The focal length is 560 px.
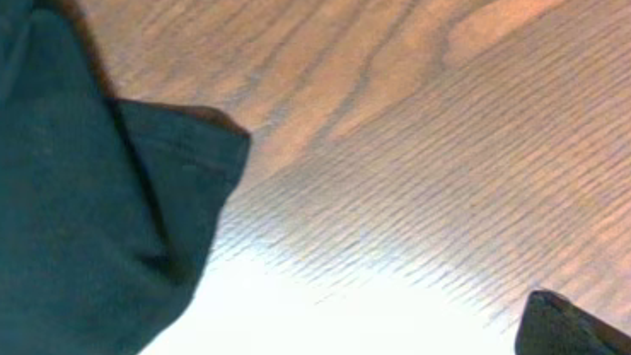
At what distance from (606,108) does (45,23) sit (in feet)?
0.89

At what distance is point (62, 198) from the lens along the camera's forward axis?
275 mm

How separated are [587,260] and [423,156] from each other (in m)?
0.10

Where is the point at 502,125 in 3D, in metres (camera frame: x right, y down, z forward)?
(0.090, -0.026, 0.282)

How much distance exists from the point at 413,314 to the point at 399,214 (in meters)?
0.06

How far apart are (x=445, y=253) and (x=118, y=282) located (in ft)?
0.55

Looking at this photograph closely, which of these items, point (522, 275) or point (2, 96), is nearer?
point (2, 96)

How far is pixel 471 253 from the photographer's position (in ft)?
0.97

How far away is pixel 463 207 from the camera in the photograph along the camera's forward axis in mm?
291

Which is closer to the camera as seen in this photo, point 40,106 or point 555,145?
point 40,106

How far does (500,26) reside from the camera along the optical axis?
0.27 metres

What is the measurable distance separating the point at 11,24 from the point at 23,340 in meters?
0.17

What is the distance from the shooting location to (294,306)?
0.30 meters

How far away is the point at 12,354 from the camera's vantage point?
0.29m

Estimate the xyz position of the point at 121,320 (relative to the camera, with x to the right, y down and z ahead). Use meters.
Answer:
(-0.102, 0.075, 0.288)

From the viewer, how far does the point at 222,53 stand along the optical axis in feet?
0.87

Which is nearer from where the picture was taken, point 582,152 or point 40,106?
point 40,106

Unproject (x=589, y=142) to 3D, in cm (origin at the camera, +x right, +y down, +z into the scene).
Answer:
(13.2, -1.8, 28.6)

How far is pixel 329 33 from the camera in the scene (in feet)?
0.87

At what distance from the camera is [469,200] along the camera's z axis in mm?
290

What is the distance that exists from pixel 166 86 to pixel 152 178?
0.05m
